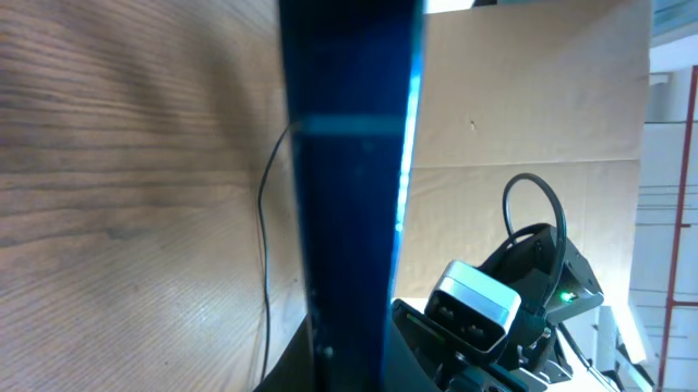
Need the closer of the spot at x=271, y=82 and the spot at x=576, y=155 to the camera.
The spot at x=271, y=82 is nearer the lens.
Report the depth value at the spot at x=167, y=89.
The spot at x=167, y=89 sits about 28.6 cm away.
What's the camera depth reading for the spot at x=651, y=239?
Somewhere near 285.0 cm.
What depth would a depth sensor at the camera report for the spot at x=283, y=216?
Around 53.5 cm.
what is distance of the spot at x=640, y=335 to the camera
Approximately 276.7 cm.
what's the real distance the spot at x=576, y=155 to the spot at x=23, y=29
Close to 104.6 cm.
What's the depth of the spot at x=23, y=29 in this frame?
Roughly 17.9 cm.
